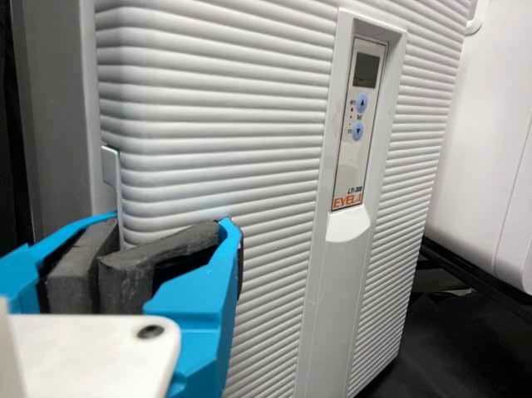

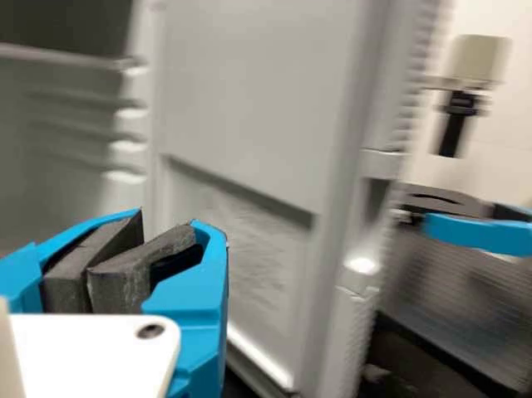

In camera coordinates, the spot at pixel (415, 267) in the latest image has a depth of 16.1 inches.
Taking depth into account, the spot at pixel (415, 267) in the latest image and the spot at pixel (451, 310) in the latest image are 3.3 inches apart.
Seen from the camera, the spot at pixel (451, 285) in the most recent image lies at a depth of 14.9 inches.
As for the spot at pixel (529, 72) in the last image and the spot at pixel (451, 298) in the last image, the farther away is the spot at pixel (529, 72) in the last image.
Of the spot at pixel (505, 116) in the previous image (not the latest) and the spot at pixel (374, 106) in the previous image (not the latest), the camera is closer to the spot at pixel (374, 106) in the previous image (not the latest).
